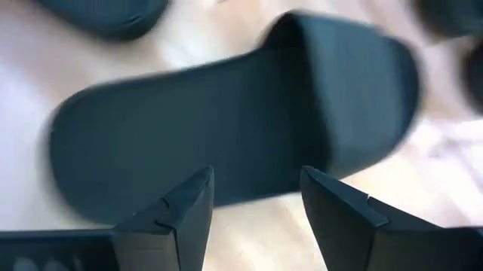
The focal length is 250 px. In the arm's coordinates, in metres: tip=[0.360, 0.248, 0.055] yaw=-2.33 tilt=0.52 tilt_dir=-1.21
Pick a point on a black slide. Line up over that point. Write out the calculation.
Black slide: pixel (299, 102)
Where the gripper would land: (237, 172)
Offset right in the picture ≈ 0.039 m
Offset up in the picture ≈ 0.046 m
Picture right, in the arm's axes = (cos(yaw), sin(yaw)) = (cos(-2.33), sin(-2.33)) = (-0.688, -0.725)
Picture up, in the arm's axes = (-sin(yaw), cos(yaw)) = (0.725, -0.688)
Move = offset right × picture right + offset up × picture up = 0.039 × (-0.688, -0.725) + 0.046 × (0.725, -0.688) = (0.007, -0.060) m
Goal = tip + move = (0.360, 0.248) + (0.007, -0.060) = (0.367, 0.188) m
Length of the move = √(0.007² + (-0.060)²) = 0.060 m
Lined up to begin with (within 0.02 m)? 0.060 ≥ 0.02, so no
